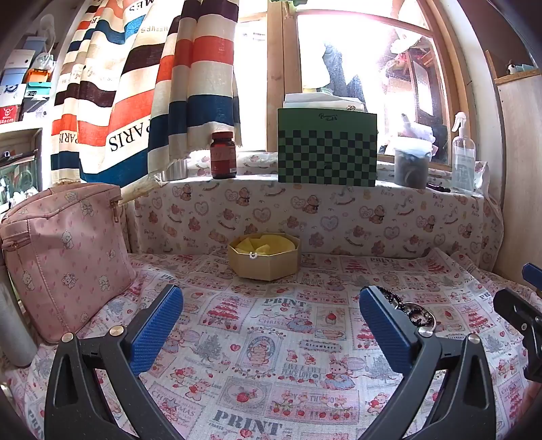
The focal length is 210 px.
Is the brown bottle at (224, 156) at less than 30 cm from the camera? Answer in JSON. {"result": false}
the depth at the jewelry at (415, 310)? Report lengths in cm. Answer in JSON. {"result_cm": 21}
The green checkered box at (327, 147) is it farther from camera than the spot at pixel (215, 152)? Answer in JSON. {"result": false}
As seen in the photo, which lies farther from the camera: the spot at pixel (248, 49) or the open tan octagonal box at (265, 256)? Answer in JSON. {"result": "spot at pixel (248, 49)"}
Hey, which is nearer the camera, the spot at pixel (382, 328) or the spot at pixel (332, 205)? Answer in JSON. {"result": "spot at pixel (382, 328)"}
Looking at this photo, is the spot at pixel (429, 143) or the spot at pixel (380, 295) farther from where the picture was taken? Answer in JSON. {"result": "spot at pixel (429, 143)"}
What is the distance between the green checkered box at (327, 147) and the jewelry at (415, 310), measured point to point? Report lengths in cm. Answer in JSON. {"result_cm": 29}
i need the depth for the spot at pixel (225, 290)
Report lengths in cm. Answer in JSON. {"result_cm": 29}
